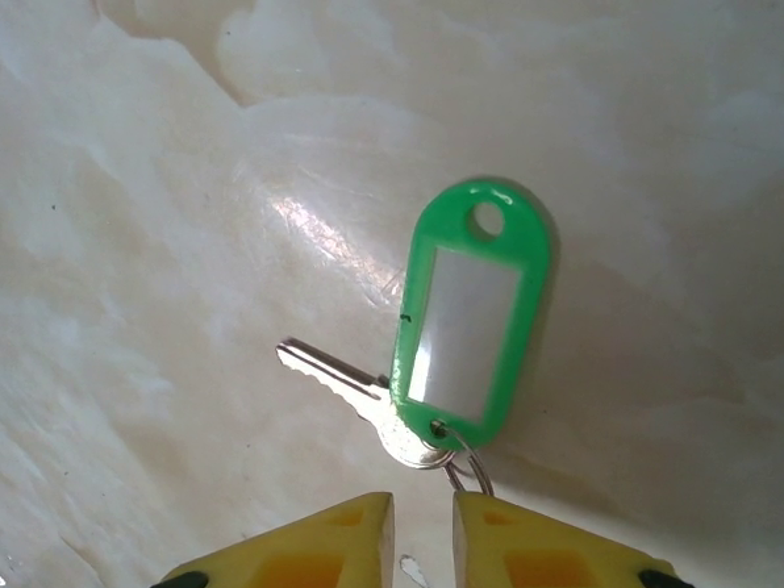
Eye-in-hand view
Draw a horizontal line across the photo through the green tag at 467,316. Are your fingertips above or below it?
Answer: below
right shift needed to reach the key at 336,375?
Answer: no
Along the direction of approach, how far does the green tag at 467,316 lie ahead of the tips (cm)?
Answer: roughly 1.2 cm
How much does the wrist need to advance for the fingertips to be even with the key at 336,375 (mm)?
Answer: roughly 21 mm
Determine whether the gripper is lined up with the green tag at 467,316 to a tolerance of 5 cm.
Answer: yes
